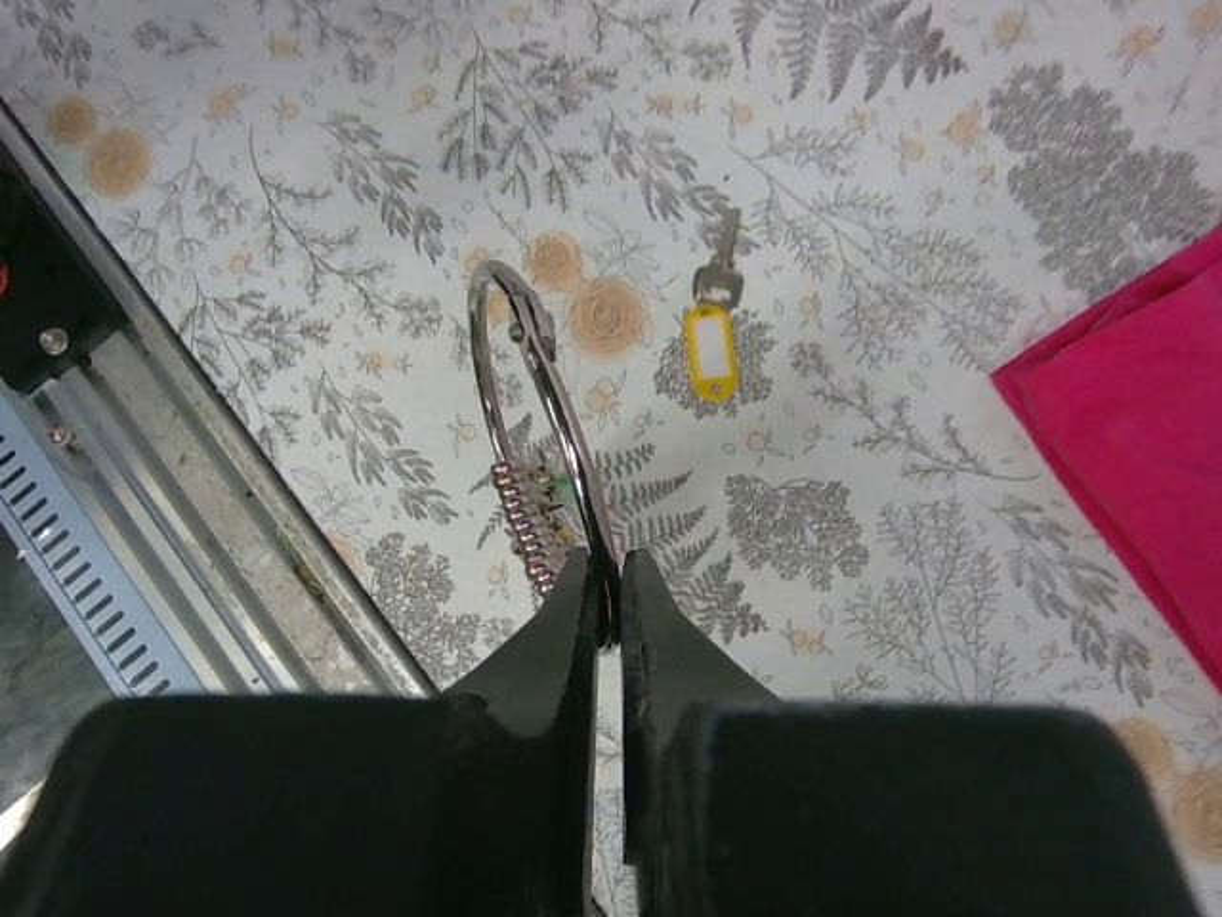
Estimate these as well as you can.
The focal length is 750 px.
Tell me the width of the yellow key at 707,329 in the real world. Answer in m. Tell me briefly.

Around 0.022 m across.

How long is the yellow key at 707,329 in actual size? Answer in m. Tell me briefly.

I'd guess 0.051 m.

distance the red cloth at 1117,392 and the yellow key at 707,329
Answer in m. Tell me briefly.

Best guess: 0.185 m.

